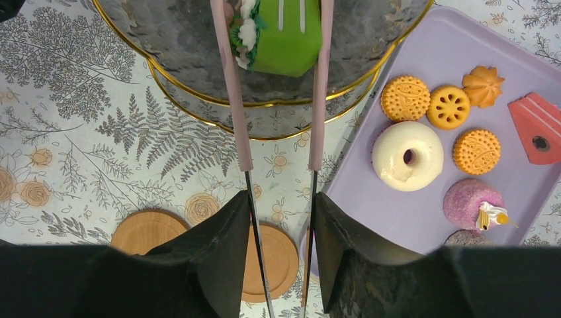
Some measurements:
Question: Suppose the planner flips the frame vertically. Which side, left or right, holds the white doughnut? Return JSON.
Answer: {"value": "right"}

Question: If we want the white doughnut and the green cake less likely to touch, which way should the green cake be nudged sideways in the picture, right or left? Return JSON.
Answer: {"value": "left"}

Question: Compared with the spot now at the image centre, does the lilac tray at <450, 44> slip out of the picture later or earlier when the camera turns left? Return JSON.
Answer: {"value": "earlier"}

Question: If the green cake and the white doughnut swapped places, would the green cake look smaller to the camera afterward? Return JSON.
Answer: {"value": "yes"}

